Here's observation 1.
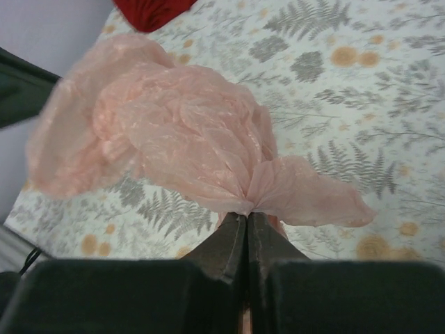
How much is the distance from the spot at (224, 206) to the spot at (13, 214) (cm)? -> They're about 74.7 cm apart.
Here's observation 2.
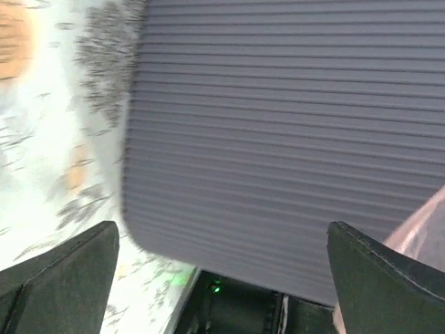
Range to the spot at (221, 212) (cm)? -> About 18.6 cm.
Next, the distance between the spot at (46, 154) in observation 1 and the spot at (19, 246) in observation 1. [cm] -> 59.7 cm
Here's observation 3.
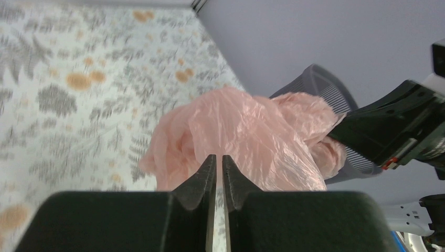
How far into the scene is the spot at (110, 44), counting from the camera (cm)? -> Its depth is about 52.3 cm.
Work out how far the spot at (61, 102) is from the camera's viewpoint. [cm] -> That's 40.1 cm.
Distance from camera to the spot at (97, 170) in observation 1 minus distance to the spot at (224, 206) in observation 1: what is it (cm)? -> I'd say 6.5 cm.
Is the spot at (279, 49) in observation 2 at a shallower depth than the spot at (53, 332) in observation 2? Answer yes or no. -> no
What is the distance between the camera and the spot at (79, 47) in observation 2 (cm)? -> About 16.7 cm.
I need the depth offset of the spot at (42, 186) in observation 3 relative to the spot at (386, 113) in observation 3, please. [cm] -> My estimate is 7.4 cm.
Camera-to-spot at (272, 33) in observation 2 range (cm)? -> I'd say 16.3 cm.
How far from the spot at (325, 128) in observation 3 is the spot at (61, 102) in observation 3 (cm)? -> About 43.5 cm.
